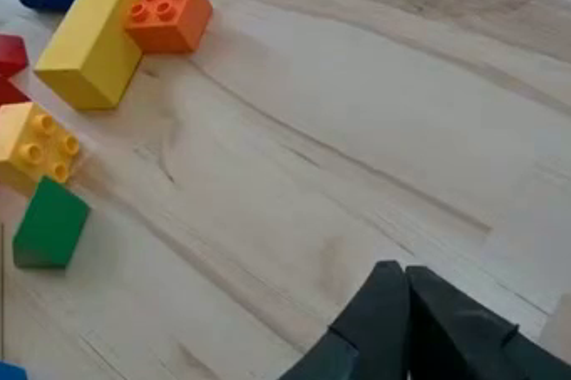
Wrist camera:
**Question:** To bring the yellow studded brick at pixel (30,141) within the gripper's grasp, should the gripper travel toward the camera image's left side?
**Answer:** Yes.

**Question:** Of two statements, 'the yellow studded brick at pixel (30,141) is left of the centre' and 'the yellow studded brick at pixel (30,141) is right of the centre', which is false, the first or the second?
**Answer:** The second.

**Question:** Suppose a fan blew on the green block at pixel (51,223) from the side that faces the centre of the picture. Which way would it get pushed, left or right?
**Answer:** Left.

**Question:** Is it true that the green block at pixel (51,223) is anywhere but the left half of the image?
**Answer:** No.

